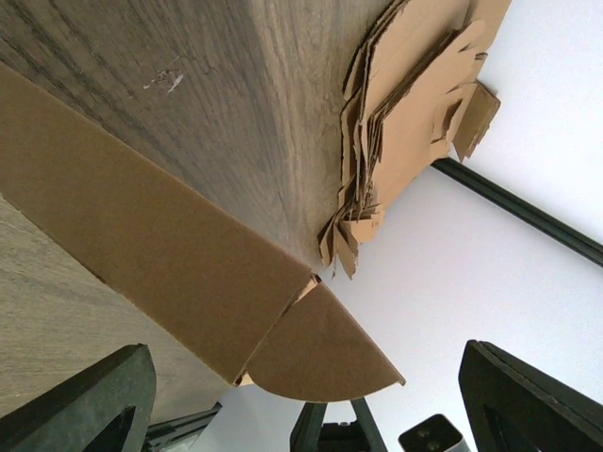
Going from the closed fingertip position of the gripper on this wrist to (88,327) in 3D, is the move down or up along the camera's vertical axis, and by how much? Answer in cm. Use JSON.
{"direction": "down", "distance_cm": 3.2}

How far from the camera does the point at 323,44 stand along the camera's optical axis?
11.05 inches

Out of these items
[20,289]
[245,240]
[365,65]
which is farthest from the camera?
[365,65]

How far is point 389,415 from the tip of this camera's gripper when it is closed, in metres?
0.727

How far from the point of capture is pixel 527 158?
72.3 centimetres

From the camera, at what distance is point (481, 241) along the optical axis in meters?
0.825

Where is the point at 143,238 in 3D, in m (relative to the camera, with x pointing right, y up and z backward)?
(-0.041, -0.002, -0.093)

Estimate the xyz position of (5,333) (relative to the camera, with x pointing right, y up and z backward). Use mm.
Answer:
(-159, -55, -193)

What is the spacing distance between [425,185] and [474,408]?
84.3cm

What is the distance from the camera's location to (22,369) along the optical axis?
0.219 m

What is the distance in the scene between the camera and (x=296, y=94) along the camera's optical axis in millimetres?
291

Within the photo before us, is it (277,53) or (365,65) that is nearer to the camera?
(277,53)

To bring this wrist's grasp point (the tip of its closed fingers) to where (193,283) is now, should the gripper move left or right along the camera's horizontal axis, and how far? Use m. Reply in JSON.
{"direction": "left", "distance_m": 0.028}

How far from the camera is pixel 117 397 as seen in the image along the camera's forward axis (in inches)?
3.08

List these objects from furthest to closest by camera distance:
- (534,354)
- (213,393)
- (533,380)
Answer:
(534,354) → (213,393) → (533,380)

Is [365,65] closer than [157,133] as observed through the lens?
No

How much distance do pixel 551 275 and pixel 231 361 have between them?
0.892 meters

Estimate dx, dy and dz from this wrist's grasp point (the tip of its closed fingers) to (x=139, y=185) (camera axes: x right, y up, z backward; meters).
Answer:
(-0.045, 0.046, -0.003)

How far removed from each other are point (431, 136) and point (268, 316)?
0.692 meters

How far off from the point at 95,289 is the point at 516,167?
0.796m

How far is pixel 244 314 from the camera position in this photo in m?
0.086

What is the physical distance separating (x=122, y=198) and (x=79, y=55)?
86 mm

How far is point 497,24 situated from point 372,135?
29.9 cm

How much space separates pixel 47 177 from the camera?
0.100 meters

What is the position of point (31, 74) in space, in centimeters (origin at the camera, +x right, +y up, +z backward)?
(-10.0, 5.7, -13.4)

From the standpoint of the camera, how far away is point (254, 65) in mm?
231

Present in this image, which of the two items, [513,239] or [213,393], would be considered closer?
[213,393]
